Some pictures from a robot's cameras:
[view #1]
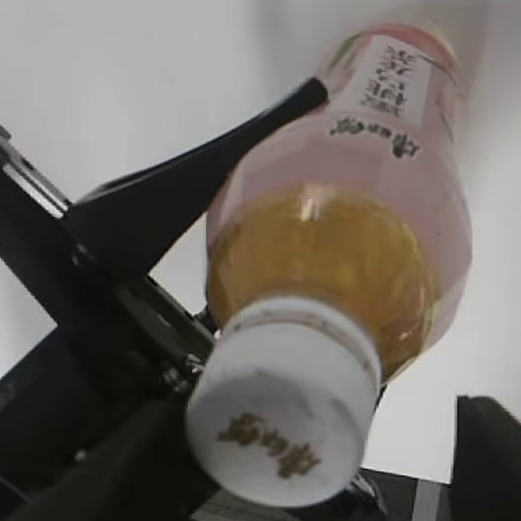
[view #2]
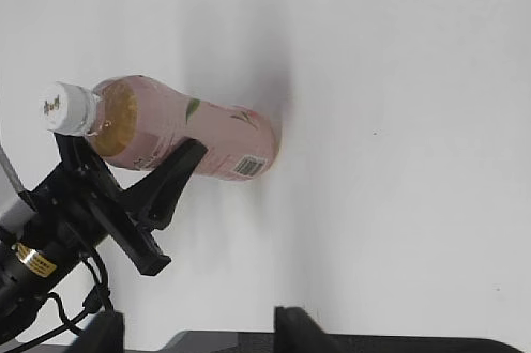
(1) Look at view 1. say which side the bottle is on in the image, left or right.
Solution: right
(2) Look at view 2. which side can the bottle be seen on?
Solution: left
